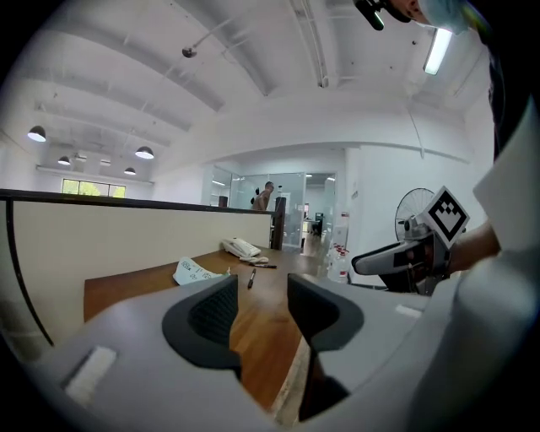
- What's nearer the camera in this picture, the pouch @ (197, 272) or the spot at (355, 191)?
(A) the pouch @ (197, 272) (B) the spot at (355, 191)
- A
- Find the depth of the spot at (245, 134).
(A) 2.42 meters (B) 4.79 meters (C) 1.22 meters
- A
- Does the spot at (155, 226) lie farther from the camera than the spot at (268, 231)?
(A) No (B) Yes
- A
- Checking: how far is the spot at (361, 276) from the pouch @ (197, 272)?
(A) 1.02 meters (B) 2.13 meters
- B
